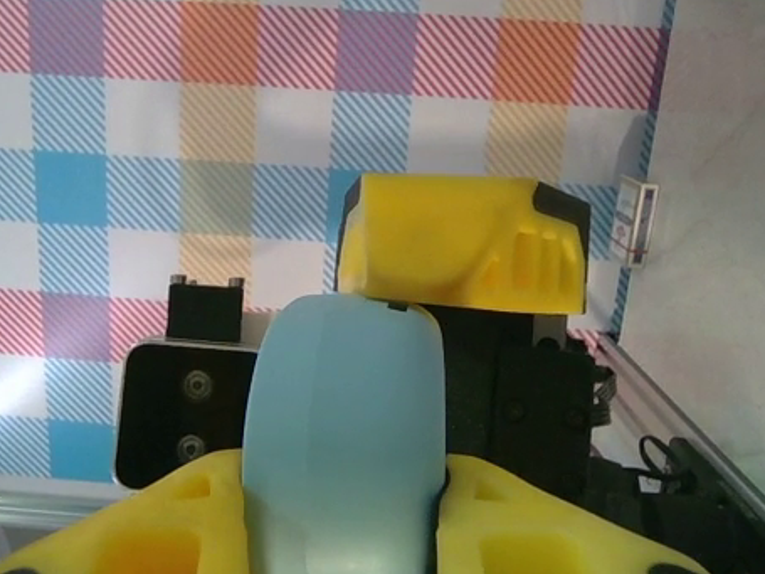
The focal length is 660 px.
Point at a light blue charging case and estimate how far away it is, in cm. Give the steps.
Pixel: (343, 472)
Opposite edges: (244, 448), (444, 448)
Size in the image = 444 - 244 = 200 px
Physical size: about 2.7 cm
Distance = focal length * physical size / size in the image = 660 * 2.7 / 200 = 8.9 cm
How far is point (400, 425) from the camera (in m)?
0.089
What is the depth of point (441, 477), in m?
0.083
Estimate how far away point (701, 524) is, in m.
0.478
